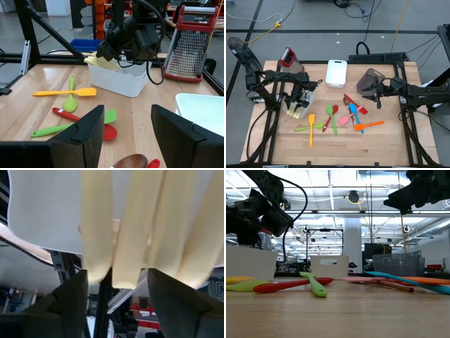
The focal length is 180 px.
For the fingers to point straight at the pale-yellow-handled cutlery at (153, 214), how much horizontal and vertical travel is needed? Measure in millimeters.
17mm to the right and 38mm up, roughly.
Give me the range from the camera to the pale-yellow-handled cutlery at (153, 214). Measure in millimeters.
Approximately 91mm.
